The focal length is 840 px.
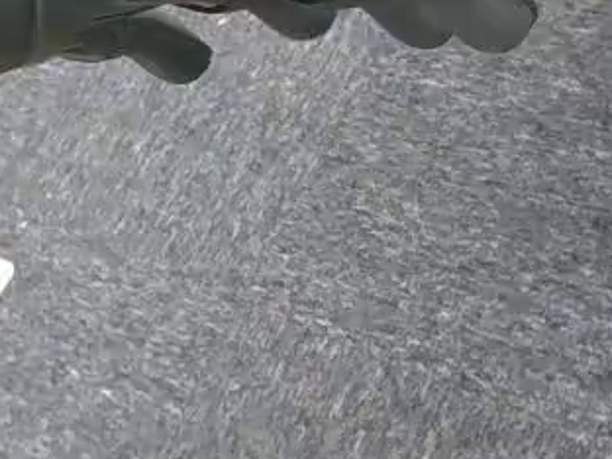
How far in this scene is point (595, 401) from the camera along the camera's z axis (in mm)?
578

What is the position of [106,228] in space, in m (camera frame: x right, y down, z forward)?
(-0.227, 0.000, 0.969)

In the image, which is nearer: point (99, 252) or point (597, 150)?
point (597, 150)

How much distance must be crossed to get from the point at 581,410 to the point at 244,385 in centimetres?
31.0

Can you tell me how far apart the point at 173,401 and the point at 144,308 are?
121 millimetres

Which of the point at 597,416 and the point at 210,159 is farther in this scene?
the point at 210,159

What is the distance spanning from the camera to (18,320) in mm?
987

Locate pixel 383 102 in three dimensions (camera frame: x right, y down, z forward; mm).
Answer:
(74, -120, 817)

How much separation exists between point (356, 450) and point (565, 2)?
0.429 metres

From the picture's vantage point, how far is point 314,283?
2.517 feet

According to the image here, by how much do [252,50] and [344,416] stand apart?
0.459 meters

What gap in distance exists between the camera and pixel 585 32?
72.6 centimetres

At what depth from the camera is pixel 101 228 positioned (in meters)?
0.975

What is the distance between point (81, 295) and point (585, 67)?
57.6 cm

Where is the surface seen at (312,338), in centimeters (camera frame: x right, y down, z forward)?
(0.6, 9.7, 74.0)

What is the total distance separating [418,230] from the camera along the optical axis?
0.729 m

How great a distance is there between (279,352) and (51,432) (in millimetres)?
290

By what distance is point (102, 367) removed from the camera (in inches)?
34.34

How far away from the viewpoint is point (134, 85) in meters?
1.061

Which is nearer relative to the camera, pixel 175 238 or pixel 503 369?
pixel 503 369

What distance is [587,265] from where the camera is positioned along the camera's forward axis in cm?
62.8
